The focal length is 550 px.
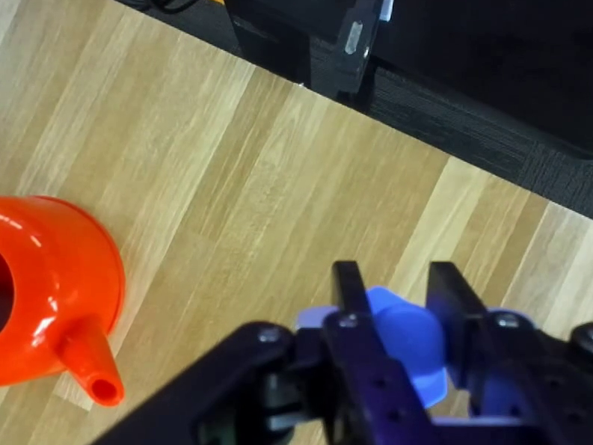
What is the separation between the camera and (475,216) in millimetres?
348

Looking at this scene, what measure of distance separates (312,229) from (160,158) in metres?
0.110

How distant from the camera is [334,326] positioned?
0.411 ft

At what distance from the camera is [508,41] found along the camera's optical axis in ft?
1.130

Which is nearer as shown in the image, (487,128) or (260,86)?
(260,86)

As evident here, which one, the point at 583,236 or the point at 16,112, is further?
the point at 16,112

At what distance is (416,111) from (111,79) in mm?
870

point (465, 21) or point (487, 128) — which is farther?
point (487, 128)

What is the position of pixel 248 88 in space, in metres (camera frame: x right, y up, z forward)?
(-0.031, 0.088, 0.362)

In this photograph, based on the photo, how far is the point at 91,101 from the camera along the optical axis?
0.367 m

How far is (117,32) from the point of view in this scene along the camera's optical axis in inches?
14.50

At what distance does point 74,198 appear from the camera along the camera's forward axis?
0.363 m

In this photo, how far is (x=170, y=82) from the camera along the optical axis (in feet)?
1.196

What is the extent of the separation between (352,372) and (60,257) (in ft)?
0.763

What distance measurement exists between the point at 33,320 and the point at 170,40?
19.8 centimetres

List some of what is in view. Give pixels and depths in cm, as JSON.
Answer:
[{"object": "orange teapot", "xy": [52, 275], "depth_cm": 28.2}]

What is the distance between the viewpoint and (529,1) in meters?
0.345

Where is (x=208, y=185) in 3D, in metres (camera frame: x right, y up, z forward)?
(-0.058, 0.024, 0.359)
